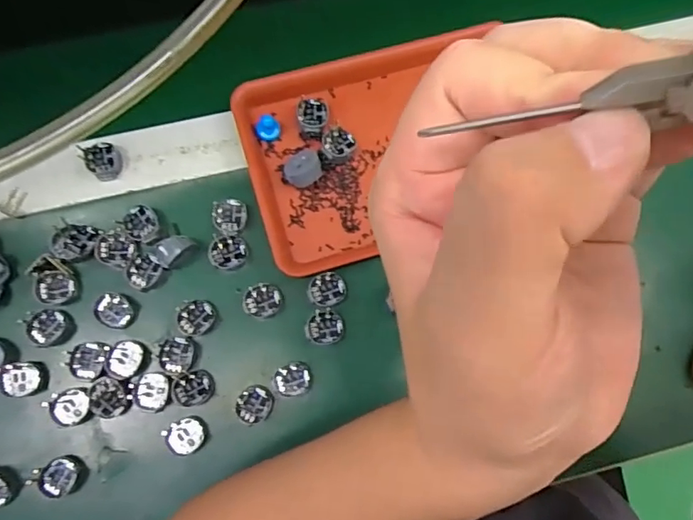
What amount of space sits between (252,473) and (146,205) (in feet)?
0.792

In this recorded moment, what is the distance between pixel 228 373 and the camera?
0.395 m

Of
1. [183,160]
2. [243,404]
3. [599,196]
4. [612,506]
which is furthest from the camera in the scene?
[612,506]

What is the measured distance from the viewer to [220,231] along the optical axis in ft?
1.332

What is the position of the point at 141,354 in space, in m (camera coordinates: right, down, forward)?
(-0.155, 0.072, 0.398)

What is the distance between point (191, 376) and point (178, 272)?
0.081 m

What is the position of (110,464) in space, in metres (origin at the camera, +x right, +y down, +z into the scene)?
(-0.176, 0.153, 0.390)

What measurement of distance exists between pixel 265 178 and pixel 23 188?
0.189 meters

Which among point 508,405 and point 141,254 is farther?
point 141,254

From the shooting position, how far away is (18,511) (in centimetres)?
37.2

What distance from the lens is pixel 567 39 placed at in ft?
0.392

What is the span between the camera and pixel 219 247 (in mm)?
405

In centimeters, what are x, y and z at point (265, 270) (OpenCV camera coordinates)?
(-6.3, 0.9, 41.0)

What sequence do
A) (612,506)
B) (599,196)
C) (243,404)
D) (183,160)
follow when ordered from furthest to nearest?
(612,506) > (183,160) > (243,404) > (599,196)

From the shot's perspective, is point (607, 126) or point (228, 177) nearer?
point (607, 126)

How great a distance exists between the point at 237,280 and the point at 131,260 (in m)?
0.080

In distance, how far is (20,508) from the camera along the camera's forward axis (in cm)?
37.2

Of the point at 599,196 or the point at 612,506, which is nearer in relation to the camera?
the point at 599,196

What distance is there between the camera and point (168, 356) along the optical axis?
39.1 cm

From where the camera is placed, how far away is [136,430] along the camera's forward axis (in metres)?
0.388

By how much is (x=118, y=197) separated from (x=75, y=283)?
7.4cm

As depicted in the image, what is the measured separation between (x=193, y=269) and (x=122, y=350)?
79 millimetres

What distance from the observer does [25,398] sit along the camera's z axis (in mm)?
390
